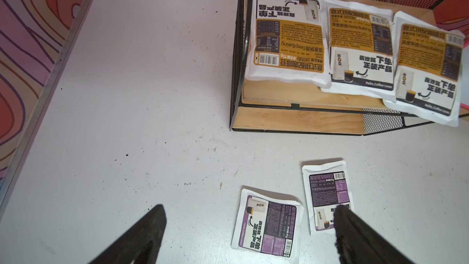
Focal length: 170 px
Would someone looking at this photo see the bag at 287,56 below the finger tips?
No.
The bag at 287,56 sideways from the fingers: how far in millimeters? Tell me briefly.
Looks like 43 millimetres right.
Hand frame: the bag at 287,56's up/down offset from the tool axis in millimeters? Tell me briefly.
Approximately 58 millimetres up.
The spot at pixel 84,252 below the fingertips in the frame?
Yes.
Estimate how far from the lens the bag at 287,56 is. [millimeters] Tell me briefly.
Roughly 190 millimetres from the viewpoint.
